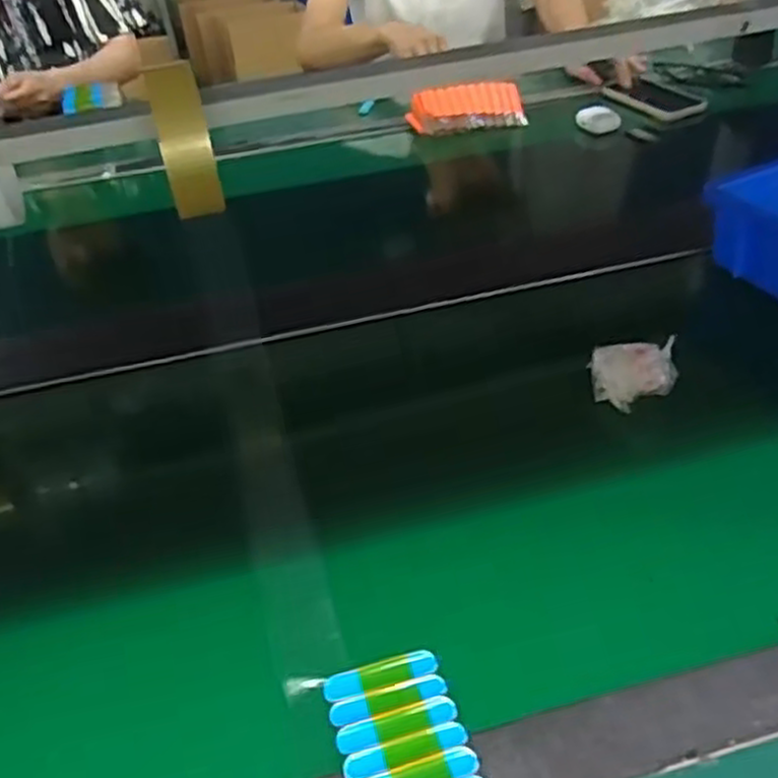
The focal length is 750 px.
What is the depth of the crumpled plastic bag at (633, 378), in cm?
57.9
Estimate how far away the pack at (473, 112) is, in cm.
108.4
